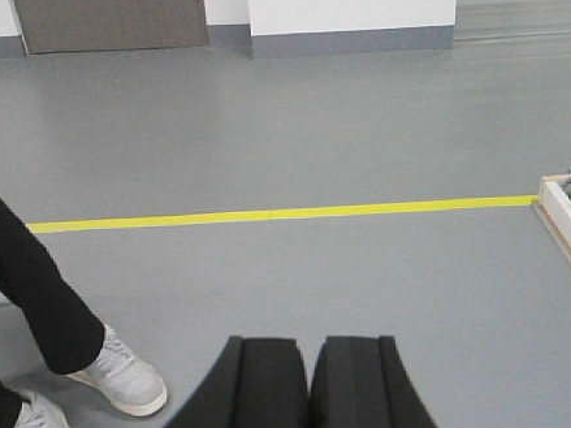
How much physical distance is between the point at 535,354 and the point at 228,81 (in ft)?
6.404

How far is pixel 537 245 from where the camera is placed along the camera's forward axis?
164.7 cm

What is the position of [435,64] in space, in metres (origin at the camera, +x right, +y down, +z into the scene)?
(0.673, -0.673, 2.877)

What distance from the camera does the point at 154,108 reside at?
267.3 centimetres

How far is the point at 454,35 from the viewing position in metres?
3.119

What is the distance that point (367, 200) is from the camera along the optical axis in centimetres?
191.1

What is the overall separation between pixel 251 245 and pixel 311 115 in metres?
0.897

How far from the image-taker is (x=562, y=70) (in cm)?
269.4

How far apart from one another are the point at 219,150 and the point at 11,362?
42.36 inches

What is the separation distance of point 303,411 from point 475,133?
89.08 inches

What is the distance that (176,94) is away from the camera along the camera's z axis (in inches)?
109.77

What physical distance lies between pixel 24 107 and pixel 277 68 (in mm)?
1103

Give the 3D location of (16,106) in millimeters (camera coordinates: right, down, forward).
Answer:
(-1139, -458, 2804)

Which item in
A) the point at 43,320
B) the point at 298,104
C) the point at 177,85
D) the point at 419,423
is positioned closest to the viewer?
the point at 419,423

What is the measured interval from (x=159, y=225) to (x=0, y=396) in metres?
0.826

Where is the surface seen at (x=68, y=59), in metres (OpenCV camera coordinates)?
(-1.095, -0.783, 3.327)

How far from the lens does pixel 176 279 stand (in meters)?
1.655

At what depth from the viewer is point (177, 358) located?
4.634ft

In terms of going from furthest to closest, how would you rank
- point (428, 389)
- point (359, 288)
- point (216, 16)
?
point (216, 16)
point (359, 288)
point (428, 389)

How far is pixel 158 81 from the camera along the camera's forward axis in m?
2.937

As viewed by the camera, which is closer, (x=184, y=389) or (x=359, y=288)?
(x=184, y=389)

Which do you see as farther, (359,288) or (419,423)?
(359,288)

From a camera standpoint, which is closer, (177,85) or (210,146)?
(210,146)
